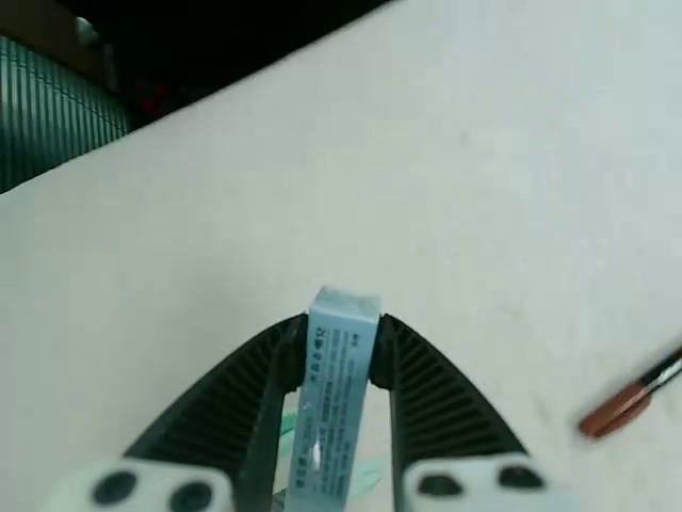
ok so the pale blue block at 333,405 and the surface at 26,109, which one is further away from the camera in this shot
the surface at 26,109
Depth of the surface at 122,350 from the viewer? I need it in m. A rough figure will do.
around 0.40m
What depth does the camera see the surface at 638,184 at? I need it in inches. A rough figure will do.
around 12in
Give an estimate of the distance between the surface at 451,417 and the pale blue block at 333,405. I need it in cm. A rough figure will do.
around 5cm
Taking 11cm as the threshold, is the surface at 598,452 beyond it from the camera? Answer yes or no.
yes
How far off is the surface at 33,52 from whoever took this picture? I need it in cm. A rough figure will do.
around 107cm
